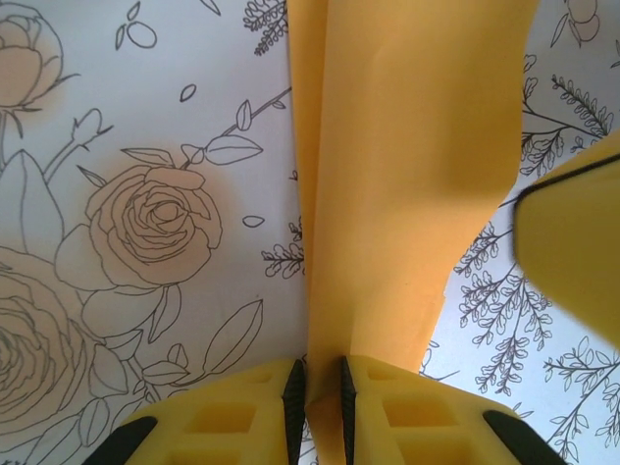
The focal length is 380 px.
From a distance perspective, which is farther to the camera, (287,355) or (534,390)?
(534,390)

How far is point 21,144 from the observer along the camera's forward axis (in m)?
0.073

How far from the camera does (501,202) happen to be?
0.333 ft

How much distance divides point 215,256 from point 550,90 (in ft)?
0.318

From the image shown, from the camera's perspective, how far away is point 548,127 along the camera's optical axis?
10.2cm

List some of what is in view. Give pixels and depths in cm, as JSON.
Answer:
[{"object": "paper", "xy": [407, 143], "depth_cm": 9.0}]

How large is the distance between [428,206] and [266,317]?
0.047m

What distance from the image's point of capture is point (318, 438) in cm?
9.5

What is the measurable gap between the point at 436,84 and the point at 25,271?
3.85 inches

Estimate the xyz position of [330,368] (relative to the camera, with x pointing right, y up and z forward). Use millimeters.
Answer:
(5, -33, 92)

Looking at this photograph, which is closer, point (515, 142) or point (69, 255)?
point (69, 255)

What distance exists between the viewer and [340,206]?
0.087m

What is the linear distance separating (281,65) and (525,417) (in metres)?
0.120

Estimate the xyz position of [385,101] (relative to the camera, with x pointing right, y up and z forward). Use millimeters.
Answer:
(17, 30, 86)

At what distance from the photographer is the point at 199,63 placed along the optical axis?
7.9cm

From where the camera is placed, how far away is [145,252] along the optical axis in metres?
0.081

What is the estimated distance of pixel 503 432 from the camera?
0.186 feet

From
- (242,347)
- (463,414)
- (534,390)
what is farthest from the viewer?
(534,390)
